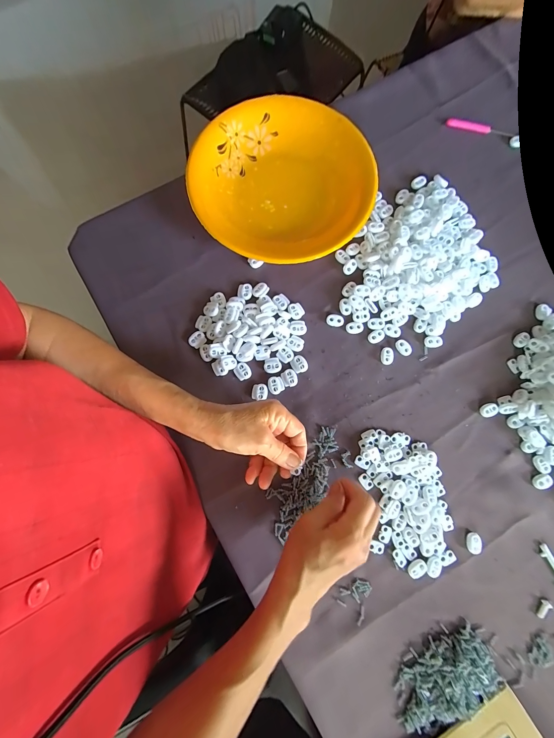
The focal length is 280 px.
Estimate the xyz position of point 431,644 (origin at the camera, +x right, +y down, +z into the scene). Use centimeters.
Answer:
(17.4, 31.0, 31.7)

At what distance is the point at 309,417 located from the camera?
0.353 m

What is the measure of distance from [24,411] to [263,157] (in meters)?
0.434

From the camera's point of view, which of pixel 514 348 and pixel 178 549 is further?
pixel 514 348

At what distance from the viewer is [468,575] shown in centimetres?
32.9

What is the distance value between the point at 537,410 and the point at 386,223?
311 millimetres

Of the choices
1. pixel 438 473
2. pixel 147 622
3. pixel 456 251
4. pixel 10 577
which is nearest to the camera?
pixel 10 577

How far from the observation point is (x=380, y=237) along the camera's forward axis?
0.387 m

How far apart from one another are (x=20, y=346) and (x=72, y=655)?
226 millimetres

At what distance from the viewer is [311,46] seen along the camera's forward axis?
0.663 meters

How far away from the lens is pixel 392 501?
334 mm

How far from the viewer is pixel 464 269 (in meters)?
0.381

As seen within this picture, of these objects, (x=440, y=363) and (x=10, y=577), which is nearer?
(x=10, y=577)

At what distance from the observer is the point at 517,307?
0.386 meters

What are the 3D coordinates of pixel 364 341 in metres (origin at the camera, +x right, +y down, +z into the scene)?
(0.115, -0.036, 0.372)

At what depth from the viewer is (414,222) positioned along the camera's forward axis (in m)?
0.389

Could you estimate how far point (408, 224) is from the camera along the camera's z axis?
389 millimetres

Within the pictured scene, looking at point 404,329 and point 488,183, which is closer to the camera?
point 404,329

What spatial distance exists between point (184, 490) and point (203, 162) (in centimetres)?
42.3

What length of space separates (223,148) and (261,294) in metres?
0.219

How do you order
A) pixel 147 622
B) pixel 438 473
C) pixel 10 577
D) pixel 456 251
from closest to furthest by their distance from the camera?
pixel 10 577 → pixel 147 622 → pixel 438 473 → pixel 456 251

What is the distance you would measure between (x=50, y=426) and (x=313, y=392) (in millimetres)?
261

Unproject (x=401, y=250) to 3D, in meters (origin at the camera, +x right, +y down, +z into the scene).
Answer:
(0.165, -0.157, 0.375)
